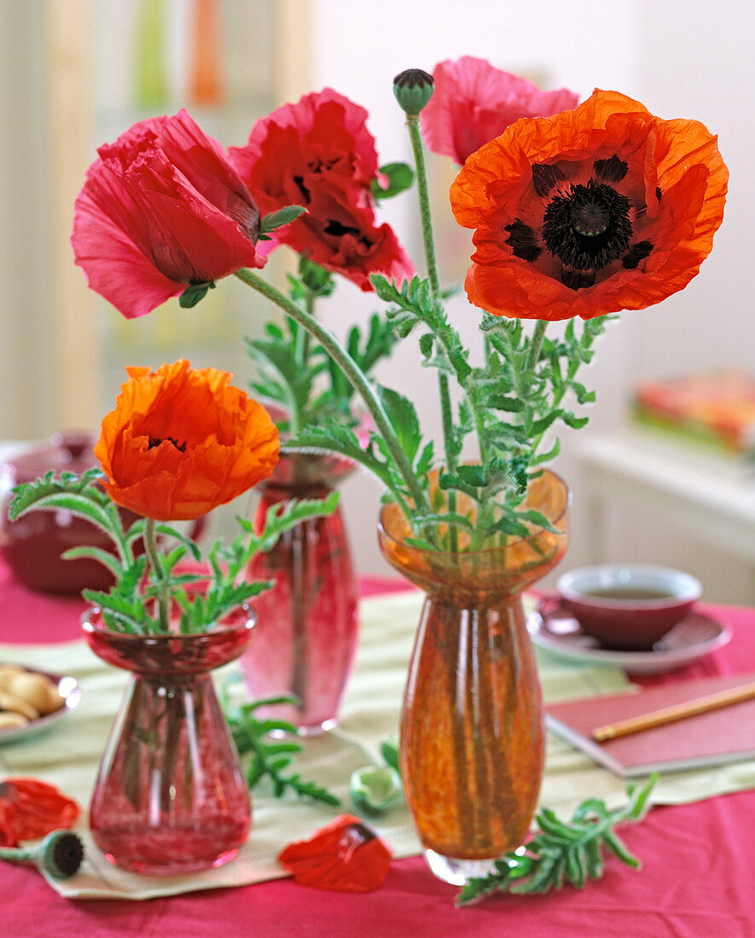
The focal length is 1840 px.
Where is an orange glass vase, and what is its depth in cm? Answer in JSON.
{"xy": [474, 688], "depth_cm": 101.8}
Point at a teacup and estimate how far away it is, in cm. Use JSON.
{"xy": [628, 601], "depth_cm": 140.7}
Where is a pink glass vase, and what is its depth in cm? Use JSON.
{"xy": [304, 602], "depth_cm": 122.2}
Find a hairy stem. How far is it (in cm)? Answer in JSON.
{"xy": [436, 294], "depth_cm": 97.1}
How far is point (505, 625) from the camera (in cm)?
102.4
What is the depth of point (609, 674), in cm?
134.2
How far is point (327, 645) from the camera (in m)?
1.235
